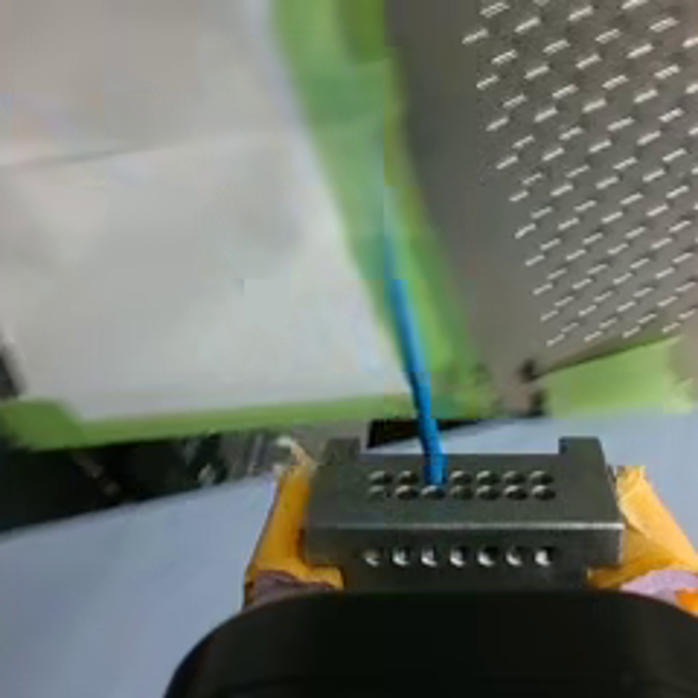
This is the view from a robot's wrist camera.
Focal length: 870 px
- Please, the length of the green tape seen at (623, 382)? I need it in m.
- 0.074 m
- Please report the distance between the lens and the green tape seen at (623, 382). I need it in m.
- 0.474 m
